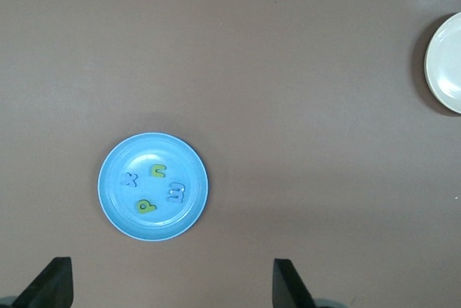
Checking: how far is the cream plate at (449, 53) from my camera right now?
25.4 inches
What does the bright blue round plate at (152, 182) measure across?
7.9 inches
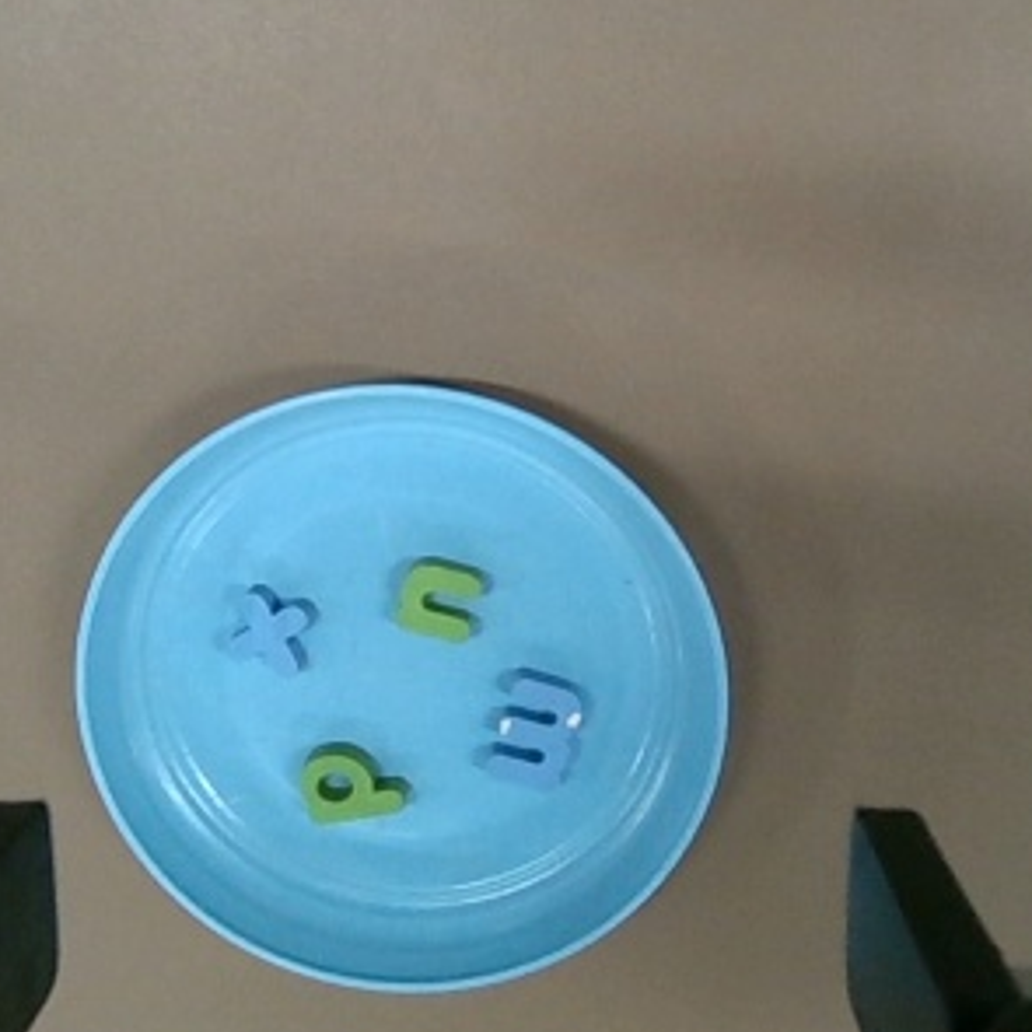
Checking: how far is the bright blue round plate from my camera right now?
17.1 inches
